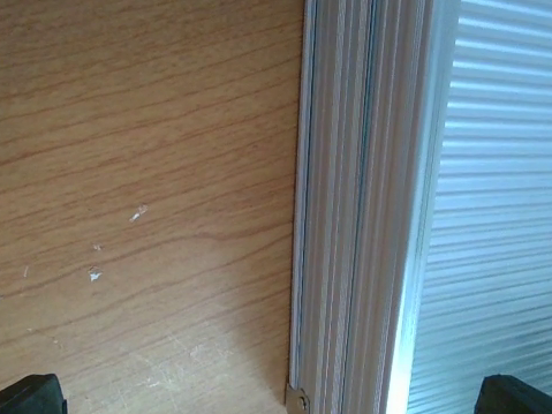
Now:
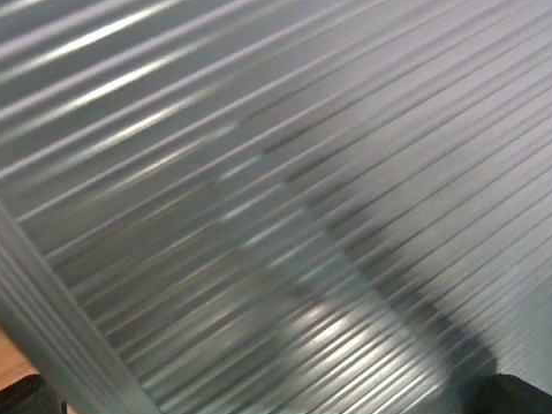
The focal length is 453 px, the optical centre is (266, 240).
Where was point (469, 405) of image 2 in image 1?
moved
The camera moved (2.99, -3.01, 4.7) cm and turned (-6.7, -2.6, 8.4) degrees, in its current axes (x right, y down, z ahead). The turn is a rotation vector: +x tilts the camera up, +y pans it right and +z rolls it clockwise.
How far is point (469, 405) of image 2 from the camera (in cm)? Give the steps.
Same point in image 1: it moved, so can't triangulate
Depth by eye ≈ 9.4 cm
